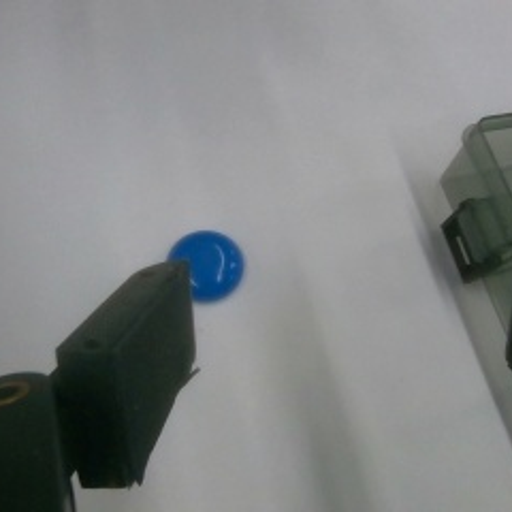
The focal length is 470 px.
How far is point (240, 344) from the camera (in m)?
0.171
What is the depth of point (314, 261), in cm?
18.7
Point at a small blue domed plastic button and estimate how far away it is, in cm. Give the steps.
Position in the image: (214, 254)
Endpoints: (191, 232), (228, 292)
Apparent size = √((228 − 191)² + (292 − 232)²) = 70 px
Real size ≈ 2.8 cm
Distance from the camera = focal length × real size / apparent size = 470 × 2.8 / 70 = 18.8 cm
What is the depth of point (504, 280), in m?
0.174
